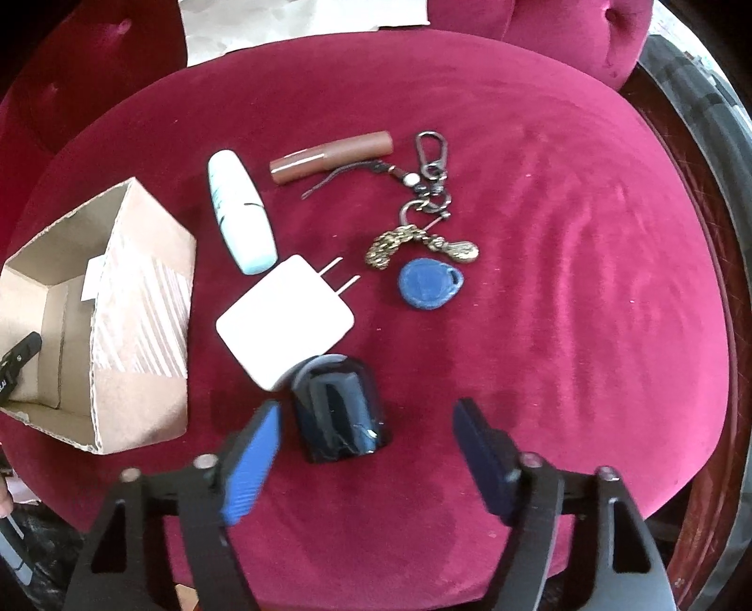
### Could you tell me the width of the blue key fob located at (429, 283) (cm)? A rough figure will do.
3 cm

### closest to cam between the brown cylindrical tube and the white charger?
the white charger

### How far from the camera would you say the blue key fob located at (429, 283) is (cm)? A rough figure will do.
14 cm

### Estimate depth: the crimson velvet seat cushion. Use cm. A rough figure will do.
15 cm

